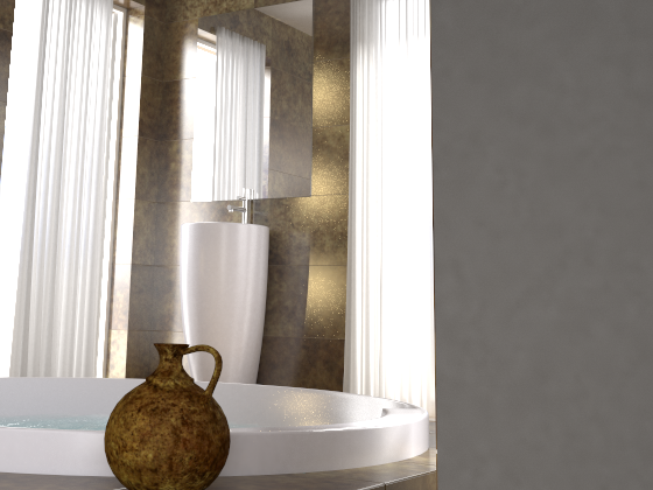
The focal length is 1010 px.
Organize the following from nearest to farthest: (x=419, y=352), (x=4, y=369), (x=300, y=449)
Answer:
(x=300, y=449) < (x=419, y=352) < (x=4, y=369)

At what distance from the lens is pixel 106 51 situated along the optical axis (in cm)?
531

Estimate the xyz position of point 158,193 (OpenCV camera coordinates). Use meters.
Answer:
(-0.97, -0.29, 5.77)

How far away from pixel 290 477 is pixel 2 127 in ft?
10.2

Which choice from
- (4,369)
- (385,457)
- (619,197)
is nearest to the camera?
(619,197)

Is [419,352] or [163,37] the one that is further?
[163,37]

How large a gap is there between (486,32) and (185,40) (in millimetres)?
5183

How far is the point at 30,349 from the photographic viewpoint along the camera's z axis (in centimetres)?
483

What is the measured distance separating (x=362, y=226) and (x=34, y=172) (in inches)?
64.5

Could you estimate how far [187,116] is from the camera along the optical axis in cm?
571

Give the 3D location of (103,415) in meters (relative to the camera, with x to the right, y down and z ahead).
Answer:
(-0.80, 0.60, 3.68)

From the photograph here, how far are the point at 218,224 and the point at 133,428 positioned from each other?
3.26 metres

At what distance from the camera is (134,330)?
18.4 feet

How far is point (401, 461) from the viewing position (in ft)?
8.35

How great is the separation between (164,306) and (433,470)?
3.46 meters

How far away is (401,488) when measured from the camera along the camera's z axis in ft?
7.41

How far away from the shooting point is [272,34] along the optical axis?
5.45 m

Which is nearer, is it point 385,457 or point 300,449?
point 300,449

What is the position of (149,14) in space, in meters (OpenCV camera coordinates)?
(-1.03, -1.33, 5.71)

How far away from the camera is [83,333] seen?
5197 mm

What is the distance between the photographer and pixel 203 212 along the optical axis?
5601 mm

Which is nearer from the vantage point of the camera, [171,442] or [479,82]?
[479,82]

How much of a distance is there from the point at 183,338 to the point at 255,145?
1128 millimetres
